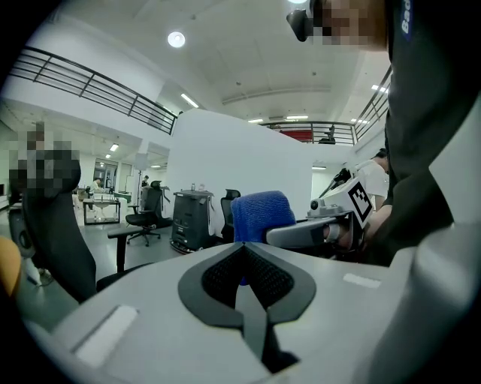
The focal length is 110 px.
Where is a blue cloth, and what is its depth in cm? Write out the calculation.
Pixel: (260, 215)
Endpoints: (232, 219), (293, 214)
Apparent size = sqrt((293 - 232)**2 + (219 - 214)**2) = 61 px
Real size ~ 8.5 cm
Distance from the camera = focal length * real size / apparent size = 110 * 8.5 / 61 = 15.3 cm
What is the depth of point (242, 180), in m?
2.219
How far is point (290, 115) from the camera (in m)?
5.484
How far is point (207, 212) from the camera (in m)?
1.995
